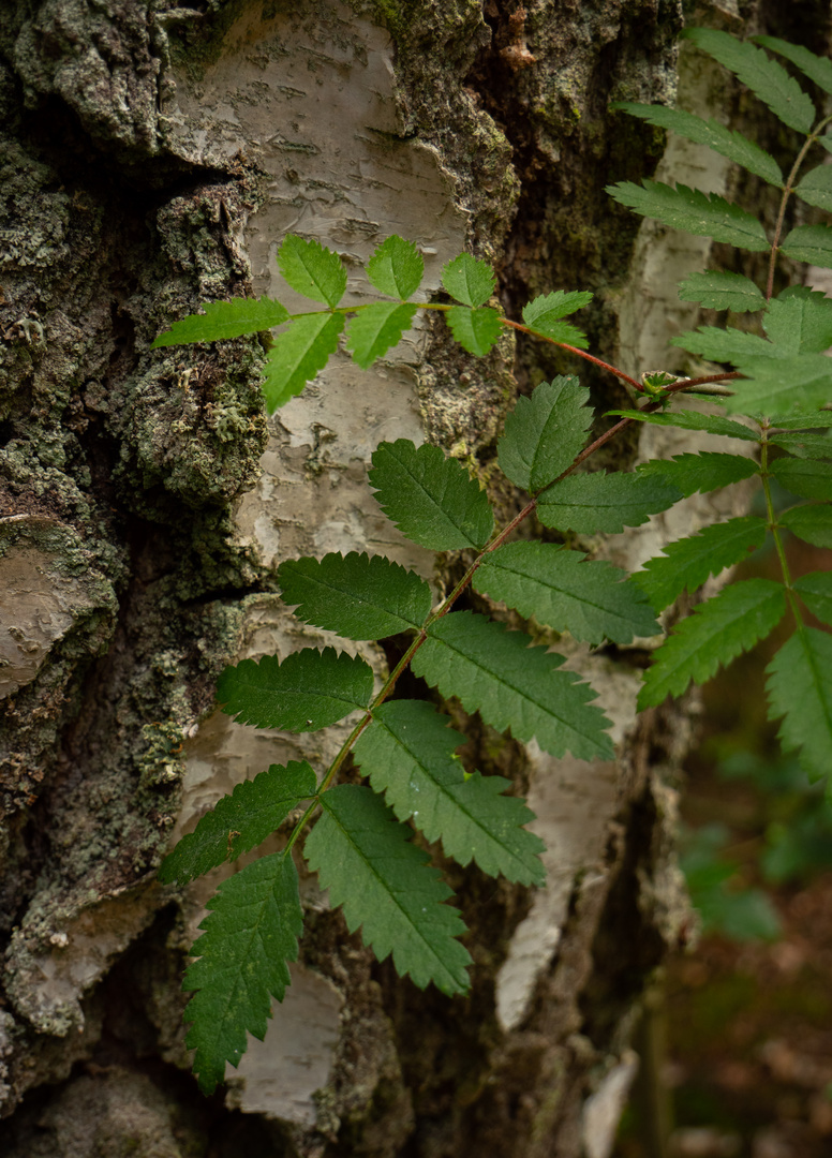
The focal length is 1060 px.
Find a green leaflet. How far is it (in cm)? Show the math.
Position in the image: (242, 964)
Edges: (203, 1090), (277, 852)
Size in pixels = √((277 - 203)² + (1090 - 852)²) = 249 px
Physical size ≈ 4.2 cm
Depth = focal length · physical size / size in pixels = 1060 · 4.2 / 249 = 17.9 cm
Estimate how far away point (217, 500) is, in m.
0.200
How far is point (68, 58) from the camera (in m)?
0.184
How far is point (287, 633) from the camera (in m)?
0.212
